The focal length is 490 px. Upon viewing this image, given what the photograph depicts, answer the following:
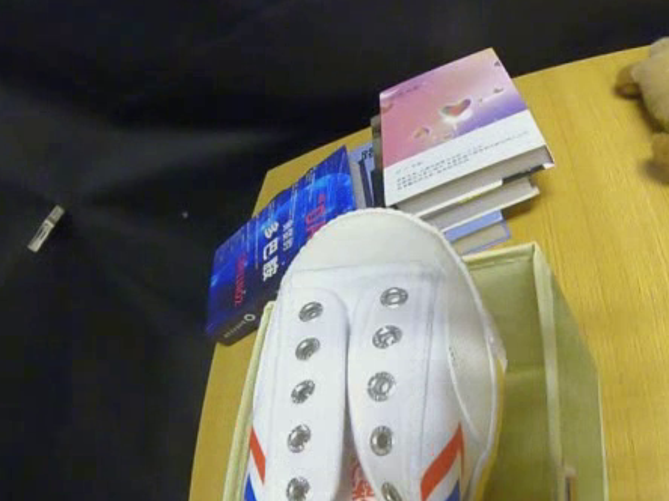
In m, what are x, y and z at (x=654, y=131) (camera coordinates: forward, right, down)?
(0.450, 0.338, -0.166)

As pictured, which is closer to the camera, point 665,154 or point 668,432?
point 668,432

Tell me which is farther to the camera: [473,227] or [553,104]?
[553,104]

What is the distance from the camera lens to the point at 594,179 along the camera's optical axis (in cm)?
46.1

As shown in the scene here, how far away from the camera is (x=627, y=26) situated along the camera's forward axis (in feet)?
1.901

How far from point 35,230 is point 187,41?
530mm

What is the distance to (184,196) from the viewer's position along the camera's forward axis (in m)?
0.994

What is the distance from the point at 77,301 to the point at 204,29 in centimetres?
63.3

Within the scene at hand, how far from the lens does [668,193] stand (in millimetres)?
393

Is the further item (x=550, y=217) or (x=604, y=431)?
(x=550, y=217)

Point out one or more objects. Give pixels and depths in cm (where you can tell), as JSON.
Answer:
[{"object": "white canvas shoe", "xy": [371, 382], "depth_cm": 14.4}, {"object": "blue book", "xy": [276, 239], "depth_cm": 60.6}, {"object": "open storage box", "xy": [562, 397]}]

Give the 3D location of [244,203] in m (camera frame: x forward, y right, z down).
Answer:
(1.015, -0.188, -0.113)

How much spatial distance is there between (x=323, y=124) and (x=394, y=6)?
268mm

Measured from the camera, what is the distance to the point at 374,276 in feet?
0.570

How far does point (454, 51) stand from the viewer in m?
0.682

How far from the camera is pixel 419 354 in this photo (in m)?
0.145

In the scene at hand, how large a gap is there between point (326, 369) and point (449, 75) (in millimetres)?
522

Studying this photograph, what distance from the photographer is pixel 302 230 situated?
22.54 inches
